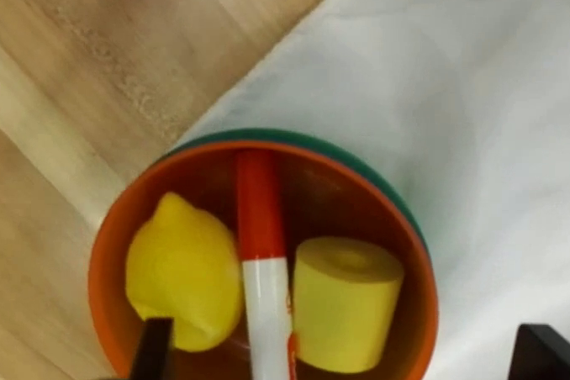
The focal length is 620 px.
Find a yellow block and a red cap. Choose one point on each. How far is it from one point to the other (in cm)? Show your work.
Yellow block: at (346, 274), depth: about 20.7 cm
Red cap: at (261, 234), depth: about 21.2 cm
Offset across the image: about 3.2 cm
Depth offset = 21.2 - 20.7 = 0.5 cm
Straight-line distance = sqrt(offset across the image^2 + depth offset^2) = sqrt(3.2^2 + 0.5^2) = 3.2 cm
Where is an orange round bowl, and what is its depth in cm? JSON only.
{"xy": [335, 204], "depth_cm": 23.1}
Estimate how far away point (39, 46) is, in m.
0.24
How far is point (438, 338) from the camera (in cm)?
27.0
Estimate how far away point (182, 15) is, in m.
0.23
